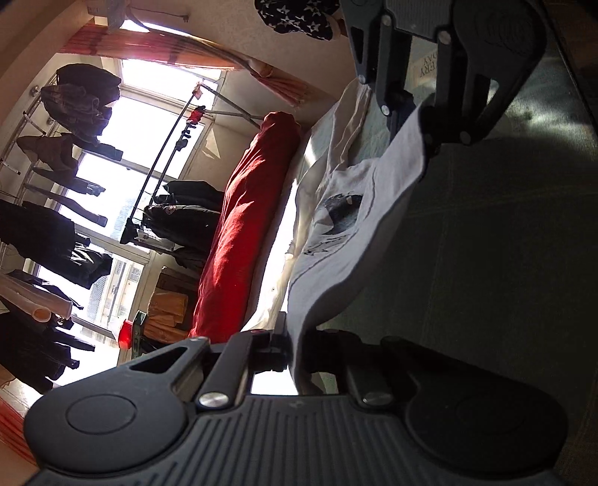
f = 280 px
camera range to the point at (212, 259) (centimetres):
93.4
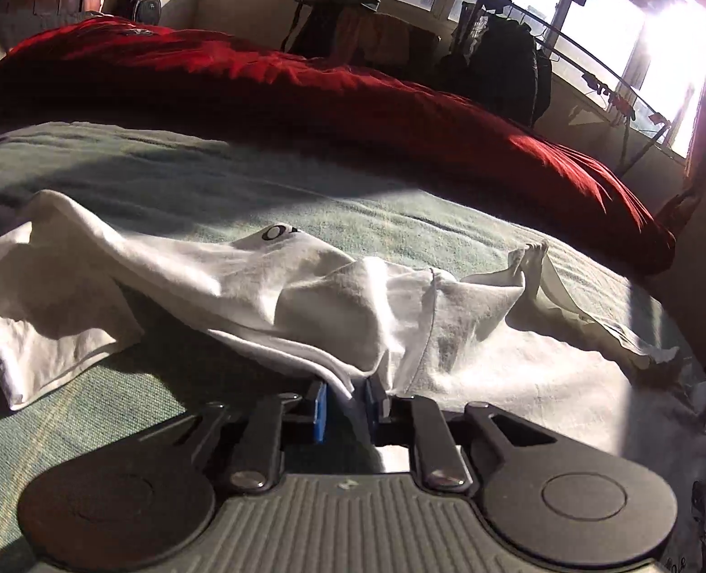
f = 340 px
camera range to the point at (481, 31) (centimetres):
137.1
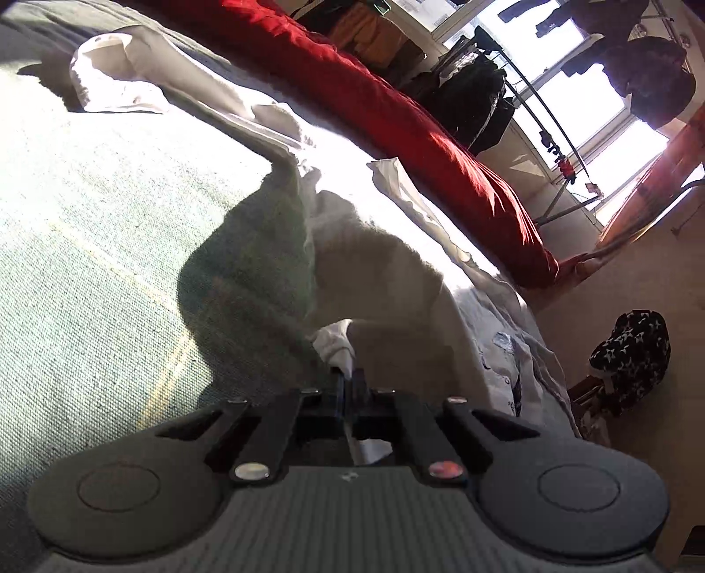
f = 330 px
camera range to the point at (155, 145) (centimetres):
20.1
